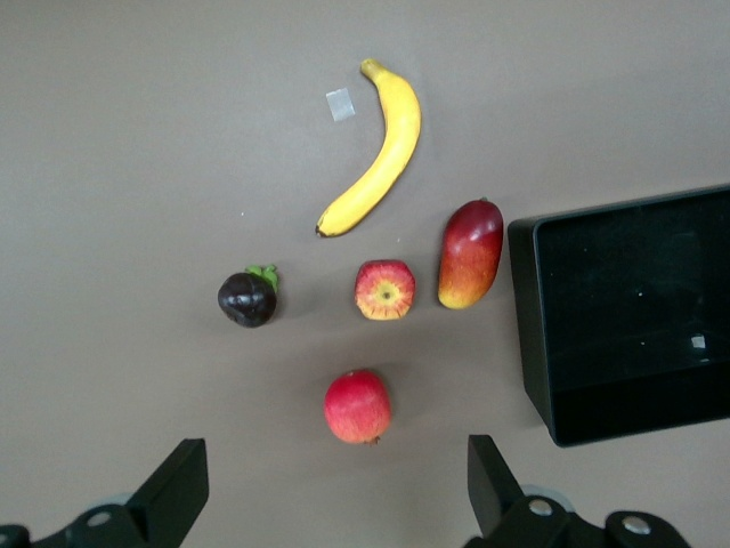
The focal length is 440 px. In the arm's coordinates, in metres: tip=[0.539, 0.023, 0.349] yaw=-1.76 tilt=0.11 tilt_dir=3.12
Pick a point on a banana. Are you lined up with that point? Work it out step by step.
Banana: at (348, 210)
Where the gripper would land: (353, 272)
Gap right in the image: about -0.004 m
Gap up in the image: about 0.073 m
Image right, in the arm's axes = (cos(yaw), sin(yaw)) = (cos(-1.76), sin(-1.76)) = (-0.188, -0.982)
Image up, in the arm's axes = (-sin(yaw), cos(yaw)) = (0.982, -0.188)
Move = gap right * image right + gap up * image up = -0.004 * (-0.188, -0.982) + 0.073 * (0.982, -0.188) = (0.072, -0.010) m
Goal = tip + move = (0.539, 0.023) + (0.072, -0.010) = (0.611, 0.013) m
Distance to move = sqrt(0.072^2 + (-0.010)^2) = 0.073 m
Lined up (within 0.02 m)? 0.073 >= 0.02, so no
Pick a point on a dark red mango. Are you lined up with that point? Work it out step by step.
Dark red mango: at (475, 227)
Where the gripper would land: (353, 272)
Gap right in the image: about 0.126 m
Gap up in the image: about 0.054 m
Image right, in the arm's axes = (cos(yaw), sin(yaw)) = (cos(-1.76), sin(-1.76)) = (-0.188, -0.982)
Image up, in the arm's axes = (-sin(yaw), cos(yaw)) = (0.982, -0.188)
Move = gap right * image right + gap up * image up = 0.126 * (-0.188, -0.982) + 0.054 * (0.982, -0.188) = (0.029, -0.134) m
Goal = tip + move = (0.539, 0.023) + (0.029, -0.134) = (0.568, -0.111) m
Distance to move = sqrt(0.029^2 + (-0.134)^2) = 0.137 m
Lined up (within 0.02 m)? 0.137 >= 0.02, so no
